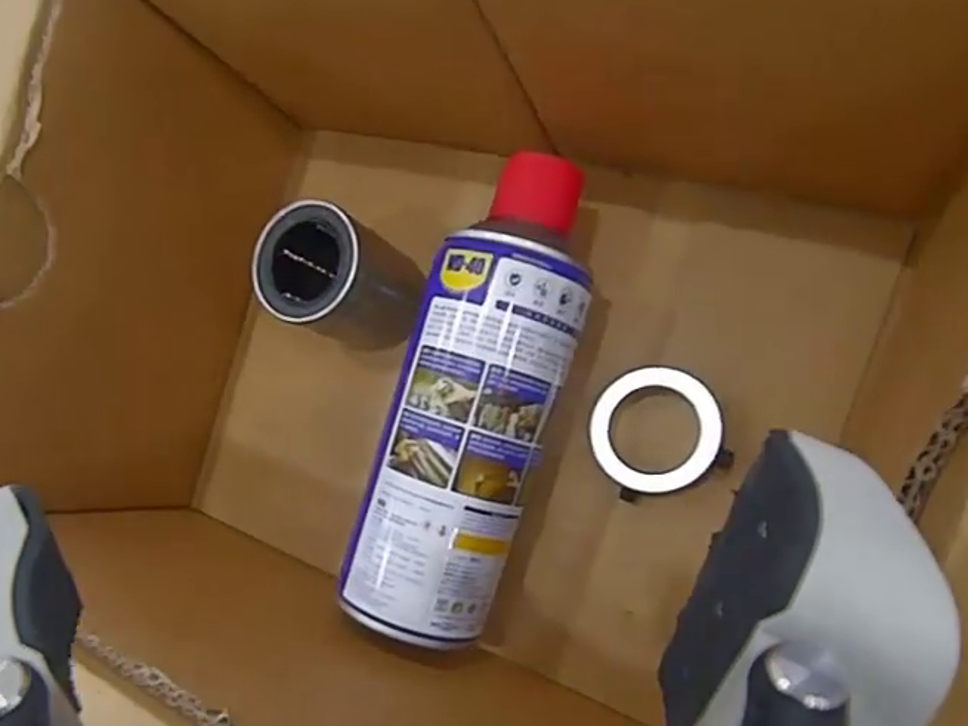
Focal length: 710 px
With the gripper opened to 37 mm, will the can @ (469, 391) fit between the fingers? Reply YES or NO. NO
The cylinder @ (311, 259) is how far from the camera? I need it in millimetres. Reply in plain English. About 302 mm.
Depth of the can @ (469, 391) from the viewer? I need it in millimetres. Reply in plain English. The depth is 267 mm.
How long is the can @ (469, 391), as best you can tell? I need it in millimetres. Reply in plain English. About 200 mm, I think.
